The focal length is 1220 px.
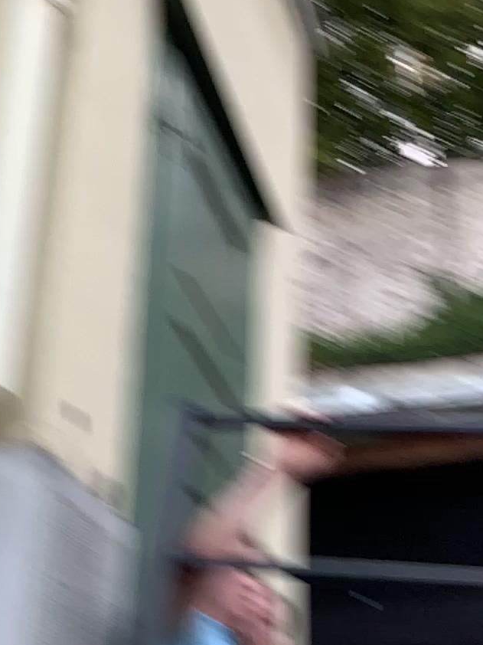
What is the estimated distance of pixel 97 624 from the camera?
2.43m

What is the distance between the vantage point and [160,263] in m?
3.17

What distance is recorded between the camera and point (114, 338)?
2780 mm

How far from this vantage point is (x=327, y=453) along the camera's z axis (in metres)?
2.53

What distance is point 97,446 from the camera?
2.59 metres

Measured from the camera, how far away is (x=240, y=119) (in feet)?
13.4

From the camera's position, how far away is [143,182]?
123 inches

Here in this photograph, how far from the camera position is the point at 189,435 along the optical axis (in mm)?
2558

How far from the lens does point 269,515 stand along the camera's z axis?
8.14 feet
